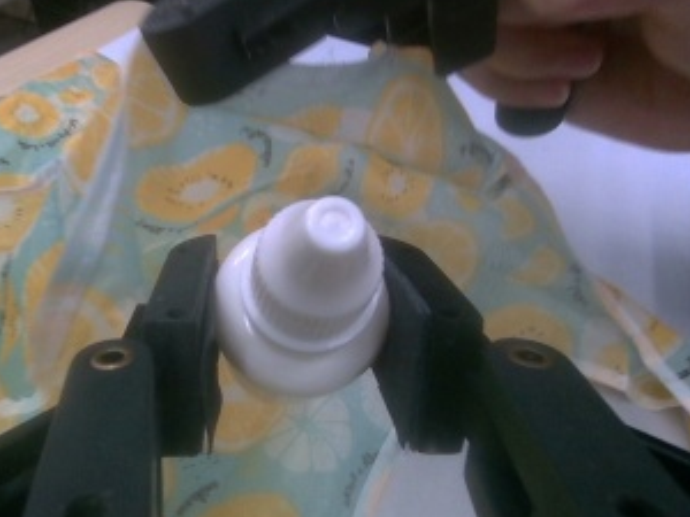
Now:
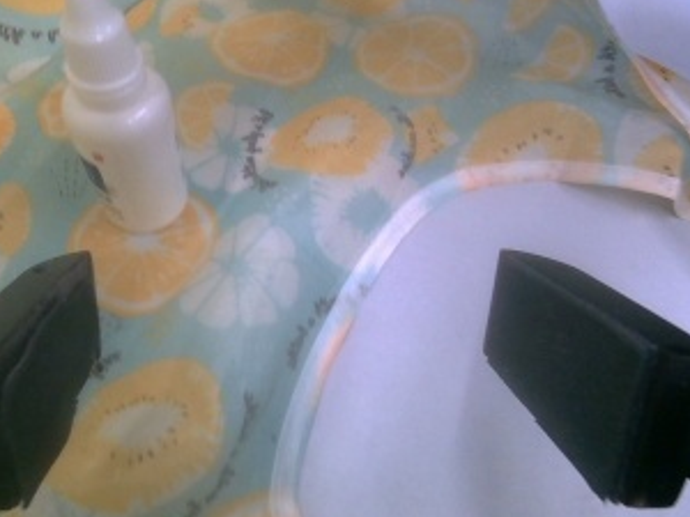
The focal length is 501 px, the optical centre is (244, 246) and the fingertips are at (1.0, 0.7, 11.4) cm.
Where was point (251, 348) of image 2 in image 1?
[320, 489]
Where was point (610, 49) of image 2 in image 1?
[577, 266]
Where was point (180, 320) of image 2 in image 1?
[266, 462]
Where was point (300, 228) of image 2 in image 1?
[352, 399]
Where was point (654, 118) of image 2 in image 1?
[607, 326]
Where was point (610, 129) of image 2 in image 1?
[577, 332]
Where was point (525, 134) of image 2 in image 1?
[515, 329]
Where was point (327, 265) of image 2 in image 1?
[371, 428]
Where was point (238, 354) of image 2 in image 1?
[312, 493]
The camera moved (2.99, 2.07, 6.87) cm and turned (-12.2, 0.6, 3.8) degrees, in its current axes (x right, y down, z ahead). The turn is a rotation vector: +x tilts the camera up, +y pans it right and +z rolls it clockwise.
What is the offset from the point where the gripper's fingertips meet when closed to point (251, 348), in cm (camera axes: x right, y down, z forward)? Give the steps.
Match in image 1: (320, 489)
Lens distortion: small
With the camera's turn undone = (320, 489) rotated by (12.2, -0.6, -3.8) degrees = (321, 363)
Disparity in x = 321 - 251 = 70 px
Pixels from centre = 321 - 244 = 77 px
Depth = (focal length * move right - pixels from centre * move ahead) / disparity = (501 * 2.99 - 77 * 6.87) / 70 = (1497.99 - 528.99) / 70 = 969 / 70 = 13.8 cm
Right of the camera = (x - centre x) * depth / focal length = (251 - 244) * 13.8 / 501 = 0.2 cm
Down from the camera = (y - centre y) * depth / focal length = (348 - 246) * 13.8 / 501 = 2.8 cm
From the fingertips = (right, down, depth) - fingertips = (0.2, 2.8, 13.8) - (1.0, 0.7, 11.4) = (-0.8, 2.1, 2.4) cm
Between the fingers? no
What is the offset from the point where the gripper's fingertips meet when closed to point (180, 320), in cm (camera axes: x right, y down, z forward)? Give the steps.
Match in image 1: (266, 462)
Lens distortion: small
With the camera's turn undone = (266, 462) rotated by (12.2, -0.6, -3.8) degrees = (269, 343)
Disparity in x = 269 - 180 = 89 px
Pixels from centre = 269 - 244 = 25 px
Depth = (focal length * move right - pixels from centre * move ahead) / disparity = (501 * 2.99 - 25 * 6.87) / 89 = (1497.99 - 171.75) / 89 = 1326.24 / 89 = 14.9 cm
Right of the camera = (x - centre x) * depth / focal length = (180 - 244) * 14.9 / 501 = -1.9 cm
Down from the camera = (y - centre y) * depth / focal length = (320 - 246) * 14.9 / 501 = 2.2 cm
From the fingertips = (right, down, depth) - fingertips = (-1.9, 2.2, 14.9) - (1.0, 0.7, 11.4) = (-2.9, 1.5, 3.5) cm
Between the fingers? no
